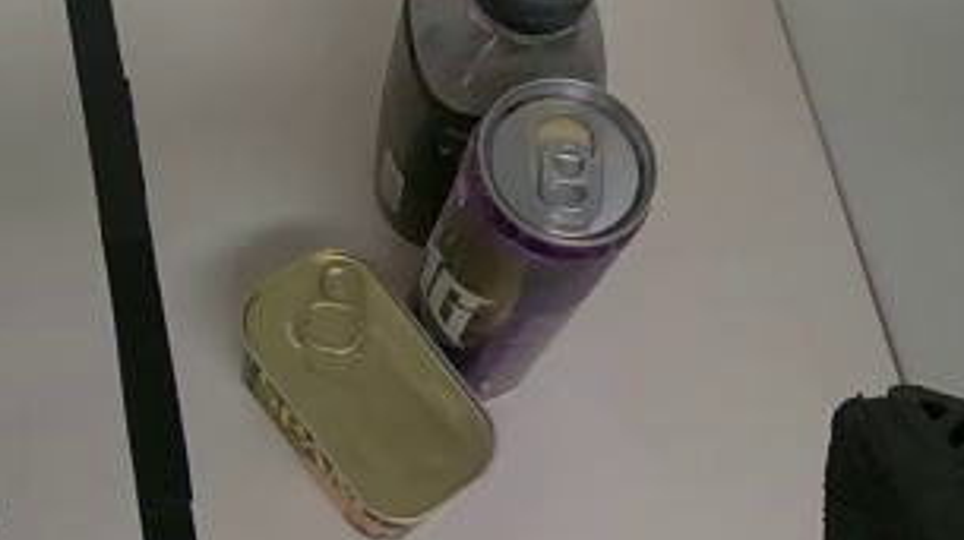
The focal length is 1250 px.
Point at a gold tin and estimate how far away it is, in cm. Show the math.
Position in the image: (365, 399)
Endpoints: (271, 276), (445, 502)
Size in the image = sqrt((445 - 271)^2 + (502 - 276)^2) = 285 px
Physical size: about 10.1 cm
Distance = focal length * physical size / size in the image = 1250 * 10.1 / 285 = 44.3 cm
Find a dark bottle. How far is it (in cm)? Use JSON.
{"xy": [447, 80], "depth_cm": 39.9}
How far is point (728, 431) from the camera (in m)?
0.514
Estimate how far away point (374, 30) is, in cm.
54.2
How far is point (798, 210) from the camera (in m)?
0.559
